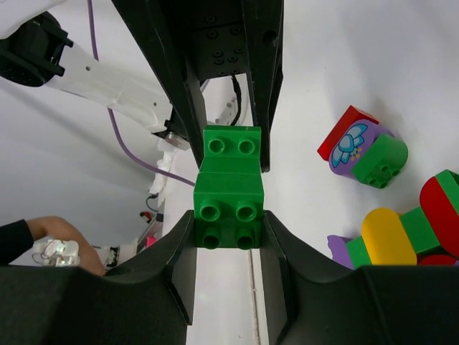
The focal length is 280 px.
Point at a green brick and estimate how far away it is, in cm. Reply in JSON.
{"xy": [418, 229], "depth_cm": 21.2}
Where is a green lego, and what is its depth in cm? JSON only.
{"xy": [381, 163], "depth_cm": 25.7}
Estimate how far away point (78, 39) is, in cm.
77.3
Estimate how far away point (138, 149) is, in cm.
120.4
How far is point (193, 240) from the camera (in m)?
0.122
